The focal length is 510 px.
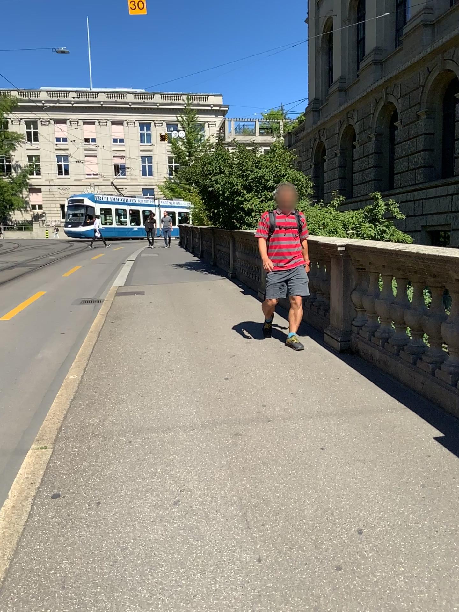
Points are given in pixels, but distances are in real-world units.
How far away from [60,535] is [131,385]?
1876mm

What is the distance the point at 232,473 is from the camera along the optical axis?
8.96ft

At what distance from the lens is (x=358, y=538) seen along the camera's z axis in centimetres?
215

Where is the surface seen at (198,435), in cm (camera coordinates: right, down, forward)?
(-20, 83, 322)

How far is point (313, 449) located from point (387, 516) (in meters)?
0.71

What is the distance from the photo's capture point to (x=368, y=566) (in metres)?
1.98

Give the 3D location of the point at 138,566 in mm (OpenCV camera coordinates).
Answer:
(-366, 1046, 2031)

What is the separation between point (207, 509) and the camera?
2.40 meters

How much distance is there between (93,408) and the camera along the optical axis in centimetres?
363

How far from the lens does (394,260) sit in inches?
157

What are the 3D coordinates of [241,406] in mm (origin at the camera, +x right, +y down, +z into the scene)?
(79, 737, 3676)

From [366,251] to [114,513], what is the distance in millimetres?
2911

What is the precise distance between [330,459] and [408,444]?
0.50 meters

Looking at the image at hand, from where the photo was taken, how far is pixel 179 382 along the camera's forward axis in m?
4.18

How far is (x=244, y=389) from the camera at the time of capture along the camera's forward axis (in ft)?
13.1

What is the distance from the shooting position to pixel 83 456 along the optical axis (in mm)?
2959

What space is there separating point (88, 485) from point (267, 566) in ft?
3.60
